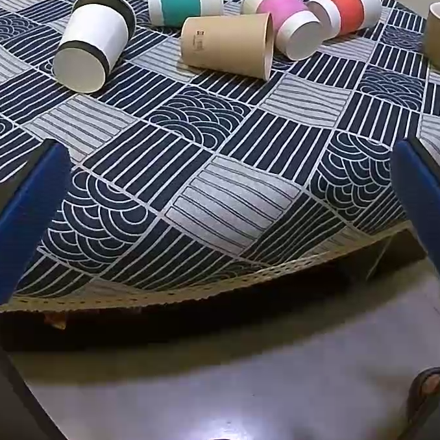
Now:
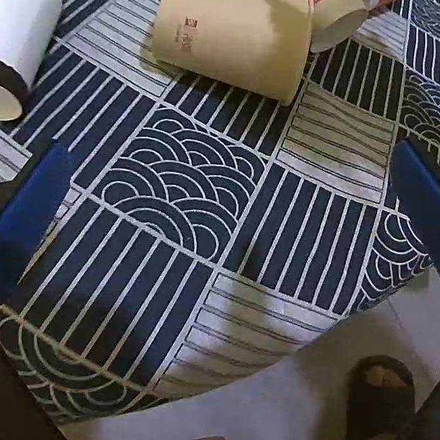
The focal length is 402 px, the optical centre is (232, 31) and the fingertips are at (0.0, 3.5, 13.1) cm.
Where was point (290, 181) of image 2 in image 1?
[268, 117]
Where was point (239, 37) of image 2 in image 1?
[228, 37]
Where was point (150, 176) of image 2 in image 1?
[178, 112]
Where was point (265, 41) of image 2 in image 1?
[242, 36]
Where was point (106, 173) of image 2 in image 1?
[152, 111]
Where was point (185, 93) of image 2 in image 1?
[204, 80]
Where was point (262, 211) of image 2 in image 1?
[247, 129]
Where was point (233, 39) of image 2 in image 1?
[225, 39]
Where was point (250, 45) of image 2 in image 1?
[234, 40]
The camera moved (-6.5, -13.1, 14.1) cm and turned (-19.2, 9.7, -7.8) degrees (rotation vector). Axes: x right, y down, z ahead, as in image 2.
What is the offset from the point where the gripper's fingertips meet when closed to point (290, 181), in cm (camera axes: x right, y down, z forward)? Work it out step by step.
Match in image 1: (268, 117)
Lens distortion: noticeable, but triangulation still works here
With the camera's turn undone = (268, 117) rotated by (19.2, -9.7, 7.8) degrees = (197, -20)
Disparity in y = -20 - 181 = -201 px
Pixels from centre = -20 - 31 = -51 px
Depth = (focal length * move down - pixels from centre * move ahead) / disparity = (402 * (-13.1) - (-51) * 14.1) / (-201) = (-5266.2 - (-719.1)) / (-201) = -4547.1 / (-201) = 22.6 cm
Right of the camera ~ 3.5 cm
Down from the camera ~ 9.0 cm
Offset = (right, down, depth) - fingertips = (3.5, 9.0, 22.6) - (0.0, 3.5, 13.1) = (3.5, 5.5, 9.5) cm
If I closed now, would that point be between the fingertips? no
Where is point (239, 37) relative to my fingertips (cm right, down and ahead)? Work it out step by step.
Match in image 1: (228, 37)
Lens distortion: small
With the camera's turn undone = (228, 37) rotated by (19.2, -9.7, 7.8) degrees = (165, -109)
Disparity in y = -109 - 37 = -146 px
Pixels from centre = -109 - 31 = -140 px
Depth = (focal length * move down - pixels from centre * move ahead) / disparity = (402 * (-13.1) - (-140) * 14.1) / (-146) = (-5266.2 - (-1974)) / (-146) = -3292.2 / (-146) = 22.5 cm
Right of the camera = (x - centre x) * depth / focal length = (239 - 232) * 22.5 / 402 = 0.4 cm
Down from the camera = (y - centre y) * depth / focal length = (37 - 31) * 22.5 / 402 = 0.3 cm
Offset = (right, down, depth) - fingertips = (0.4, 0.3, 22.5) - (0.0, 3.5, 13.1) = (0.4, -3.2, 9.4) cm
If I closed now, would that point be between the fingertips? no
